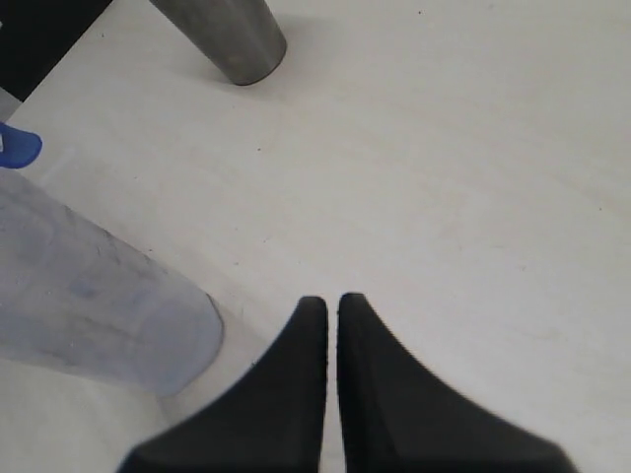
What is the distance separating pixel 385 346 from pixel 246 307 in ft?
0.617

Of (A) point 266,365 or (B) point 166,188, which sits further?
(B) point 166,188

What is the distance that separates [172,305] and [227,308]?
48mm

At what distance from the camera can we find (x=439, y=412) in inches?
2.57

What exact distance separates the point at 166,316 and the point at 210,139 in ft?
0.545

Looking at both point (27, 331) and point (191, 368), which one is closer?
point (27, 331)

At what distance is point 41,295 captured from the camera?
16.6 centimetres

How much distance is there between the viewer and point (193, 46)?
0.437m

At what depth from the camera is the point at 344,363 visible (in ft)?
0.330

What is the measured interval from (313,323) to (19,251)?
11.0cm

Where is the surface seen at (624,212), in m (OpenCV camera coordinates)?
(0.142, -0.002, 0.225)

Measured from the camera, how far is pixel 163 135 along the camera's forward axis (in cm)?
37.3

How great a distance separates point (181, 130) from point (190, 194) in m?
0.067

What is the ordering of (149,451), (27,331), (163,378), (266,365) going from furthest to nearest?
(163,378) → (27,331) → (266,365) → (149,451)

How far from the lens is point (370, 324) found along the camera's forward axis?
9.7 cm

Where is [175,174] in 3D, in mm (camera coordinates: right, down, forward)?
(-99, -29, 344)

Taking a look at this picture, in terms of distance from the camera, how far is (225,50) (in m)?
0.351

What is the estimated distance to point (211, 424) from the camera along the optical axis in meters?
0.062

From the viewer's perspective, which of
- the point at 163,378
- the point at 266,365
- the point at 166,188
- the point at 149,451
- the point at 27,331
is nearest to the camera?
the point at 149,451

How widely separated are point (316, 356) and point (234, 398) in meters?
0.020

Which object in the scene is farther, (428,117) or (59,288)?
(428,117)

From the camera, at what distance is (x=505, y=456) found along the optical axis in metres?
0.052

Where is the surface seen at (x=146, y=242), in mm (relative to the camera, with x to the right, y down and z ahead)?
(-108, 17, 315)
